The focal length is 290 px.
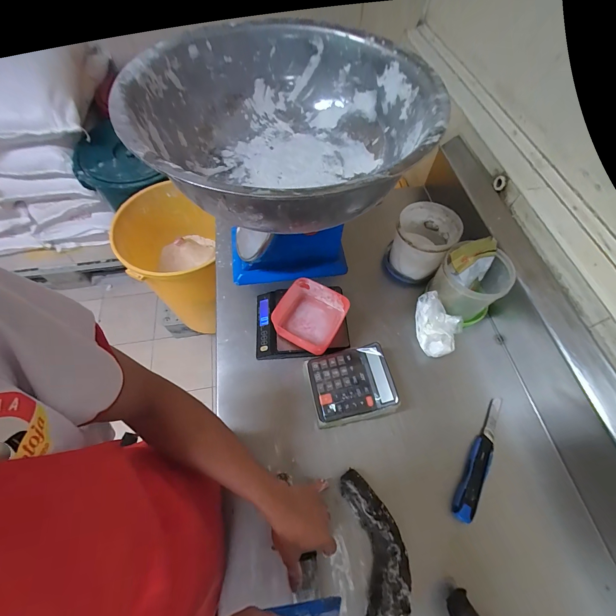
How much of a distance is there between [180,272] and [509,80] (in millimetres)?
984

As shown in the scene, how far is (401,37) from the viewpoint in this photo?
37.35 inches

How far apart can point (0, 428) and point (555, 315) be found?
73.8 centimetres

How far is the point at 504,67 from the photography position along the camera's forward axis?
691 mm

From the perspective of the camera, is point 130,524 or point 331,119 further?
point 331,119

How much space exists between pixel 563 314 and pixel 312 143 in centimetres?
55.8

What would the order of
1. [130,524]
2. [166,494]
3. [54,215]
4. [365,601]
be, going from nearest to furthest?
[130,524], [166,494], [365,601], [54,215]

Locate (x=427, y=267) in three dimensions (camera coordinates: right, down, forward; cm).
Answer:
(27.7, -9.3, 68.3)

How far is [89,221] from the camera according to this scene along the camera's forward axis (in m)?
1.490

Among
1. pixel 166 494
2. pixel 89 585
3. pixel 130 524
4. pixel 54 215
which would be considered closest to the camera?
pixel 89 585

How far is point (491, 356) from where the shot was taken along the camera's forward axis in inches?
26.22

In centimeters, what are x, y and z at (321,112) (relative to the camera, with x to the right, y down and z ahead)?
(2.6, -37.0, 55.7)

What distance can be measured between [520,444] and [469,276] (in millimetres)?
367

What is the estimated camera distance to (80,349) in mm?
245

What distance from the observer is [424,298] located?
25.67 inches

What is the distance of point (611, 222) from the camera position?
21.03 inches

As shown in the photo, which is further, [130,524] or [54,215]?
[54,215]

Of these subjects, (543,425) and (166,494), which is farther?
(543,425)

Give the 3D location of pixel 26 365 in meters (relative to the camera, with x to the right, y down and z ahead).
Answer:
(-0.192, 0.039, 0.200)

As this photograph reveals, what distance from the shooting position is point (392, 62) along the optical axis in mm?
470

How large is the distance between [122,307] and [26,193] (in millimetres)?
687

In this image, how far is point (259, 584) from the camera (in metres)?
0.459
